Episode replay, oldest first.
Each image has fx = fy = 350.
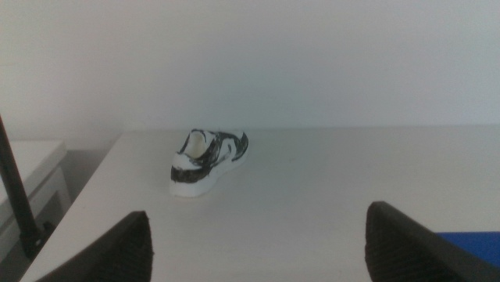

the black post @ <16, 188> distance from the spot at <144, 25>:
0.314 m
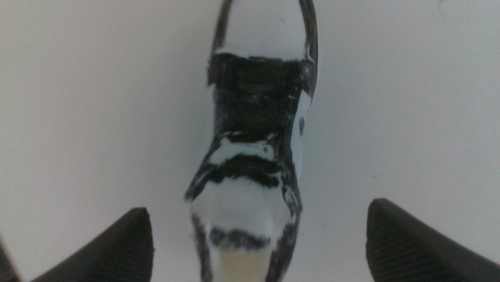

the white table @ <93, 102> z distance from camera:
0.212 m
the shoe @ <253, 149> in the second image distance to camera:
0.148 m
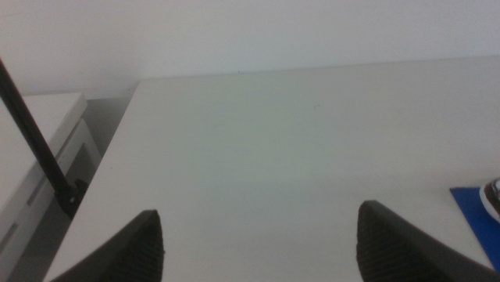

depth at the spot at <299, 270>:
0.313 m
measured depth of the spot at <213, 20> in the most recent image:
0.577 m
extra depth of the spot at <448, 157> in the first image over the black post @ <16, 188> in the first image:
0.135 m
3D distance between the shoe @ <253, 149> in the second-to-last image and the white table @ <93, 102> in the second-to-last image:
0.117 m
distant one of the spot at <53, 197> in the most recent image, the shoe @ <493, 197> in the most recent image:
the spot at <53, 197> in the most recent image
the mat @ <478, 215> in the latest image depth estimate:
0.344 m
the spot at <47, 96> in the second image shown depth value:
0.214 m
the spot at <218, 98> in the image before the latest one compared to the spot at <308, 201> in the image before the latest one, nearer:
the spot at <218, 98> in the image before the latest one
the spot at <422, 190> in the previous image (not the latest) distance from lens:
0.199 m
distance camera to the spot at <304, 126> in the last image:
0.490 m
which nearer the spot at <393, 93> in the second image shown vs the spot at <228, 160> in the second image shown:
the spot at <228, 160> in the second image shown
